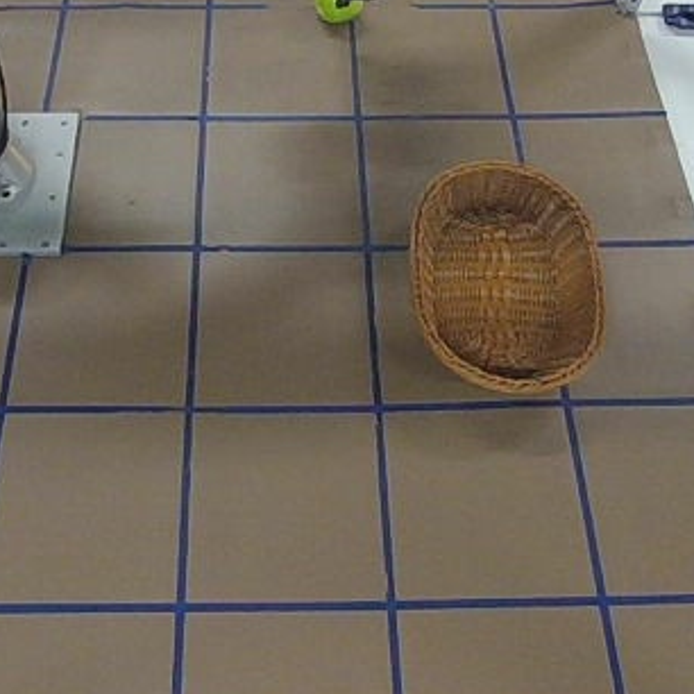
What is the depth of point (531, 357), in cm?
108.4
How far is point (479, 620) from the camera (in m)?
0.936
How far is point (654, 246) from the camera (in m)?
1.177
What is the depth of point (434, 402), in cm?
106.6
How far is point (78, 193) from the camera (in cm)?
123.2
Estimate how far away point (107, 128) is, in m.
1.298
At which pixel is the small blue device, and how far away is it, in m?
(683, 17), 1.495 m
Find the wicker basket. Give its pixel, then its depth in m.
(509, 268), 1.141 m
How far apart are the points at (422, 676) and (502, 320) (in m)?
0.447
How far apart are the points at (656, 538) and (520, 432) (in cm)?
19.2
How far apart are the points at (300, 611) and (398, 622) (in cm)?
11.0
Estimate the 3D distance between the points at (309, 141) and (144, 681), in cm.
77.5
